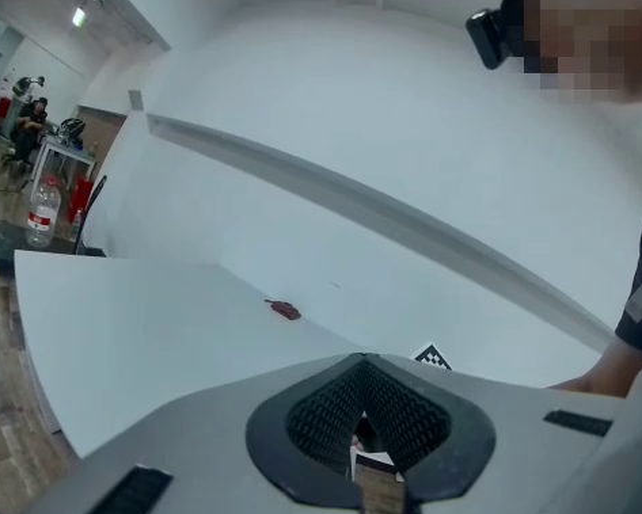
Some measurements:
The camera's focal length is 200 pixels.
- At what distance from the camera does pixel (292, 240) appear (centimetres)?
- 101.1 cm
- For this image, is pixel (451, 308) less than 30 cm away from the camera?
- no
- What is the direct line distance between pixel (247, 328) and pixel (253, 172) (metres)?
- 0.840 m
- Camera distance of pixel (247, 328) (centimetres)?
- 66.2 cm
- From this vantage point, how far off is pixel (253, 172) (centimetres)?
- 109.8 cm
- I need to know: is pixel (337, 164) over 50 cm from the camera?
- yes
